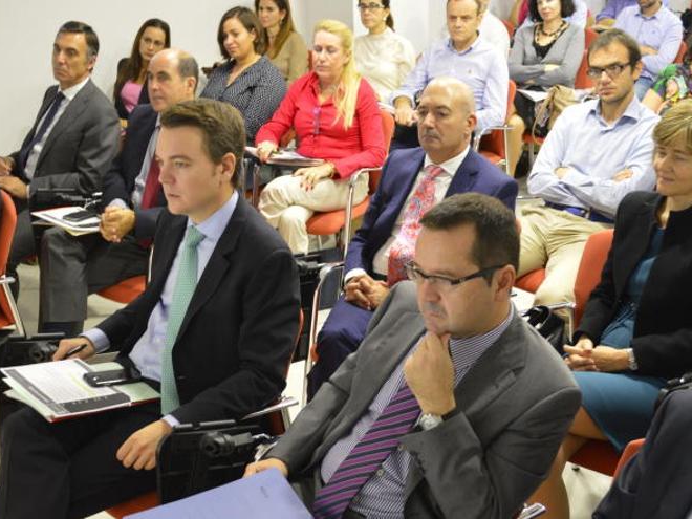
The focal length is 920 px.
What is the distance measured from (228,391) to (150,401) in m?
0.27

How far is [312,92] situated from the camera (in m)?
4.91

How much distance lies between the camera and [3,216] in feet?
11.0

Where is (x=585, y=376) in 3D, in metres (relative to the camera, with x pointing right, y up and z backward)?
(0.64, -0.31, -2.49)

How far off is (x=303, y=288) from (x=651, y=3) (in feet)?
17.1

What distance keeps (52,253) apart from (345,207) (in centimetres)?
149

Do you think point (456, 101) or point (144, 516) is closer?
point (144, 516)

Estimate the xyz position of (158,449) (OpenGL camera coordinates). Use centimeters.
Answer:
(-40, -40, -195)

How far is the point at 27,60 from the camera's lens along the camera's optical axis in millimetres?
6033

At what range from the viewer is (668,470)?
168 cm

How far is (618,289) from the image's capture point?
2.75 metres

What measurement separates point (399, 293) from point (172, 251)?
0.76 meters

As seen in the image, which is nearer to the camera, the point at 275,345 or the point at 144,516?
the point at 144,516

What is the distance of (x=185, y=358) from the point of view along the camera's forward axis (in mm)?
2349

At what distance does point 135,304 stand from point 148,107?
5.88ft

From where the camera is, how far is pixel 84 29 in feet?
15.3

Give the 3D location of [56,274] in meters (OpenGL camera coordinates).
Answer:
(-1.18, -0.06, -3.73)

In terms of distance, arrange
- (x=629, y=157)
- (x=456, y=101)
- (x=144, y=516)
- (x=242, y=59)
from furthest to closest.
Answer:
(x=242, y=59) > (x=629, y=157) > (x=456, y=101) > (x=144, y=516)

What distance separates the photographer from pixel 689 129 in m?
2.63

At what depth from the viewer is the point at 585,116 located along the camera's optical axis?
13.4 ft

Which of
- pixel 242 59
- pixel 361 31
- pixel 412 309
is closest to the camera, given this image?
pixel 412 309

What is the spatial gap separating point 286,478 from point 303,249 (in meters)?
2.61

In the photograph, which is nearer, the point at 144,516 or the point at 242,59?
the point at 144,516
